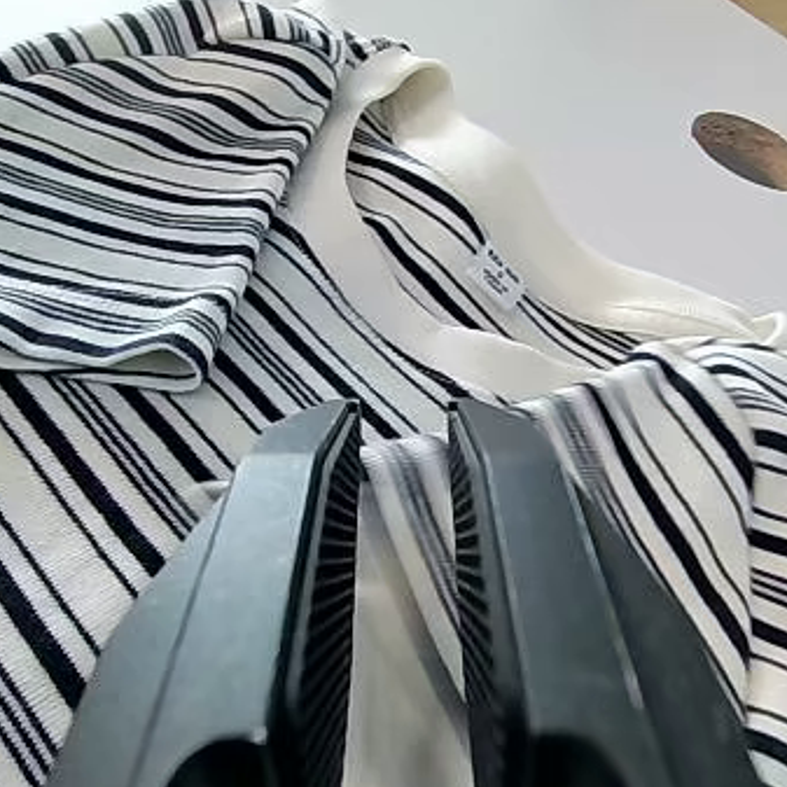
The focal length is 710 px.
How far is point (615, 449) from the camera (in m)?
0.139
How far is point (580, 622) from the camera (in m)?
0.061
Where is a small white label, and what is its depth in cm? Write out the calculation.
Position in the image: (489, 269)
Endpoints: (476, 255), (519, 298)
Apparent size = √((519 - 476)² + (298 - 255)²) = 61 px
Actual size ≈ 1.6 cm
Depth = focal length × actual size / apparent size = 710 × 1.6 / 61 = 18.6 cm
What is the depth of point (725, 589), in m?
0.129
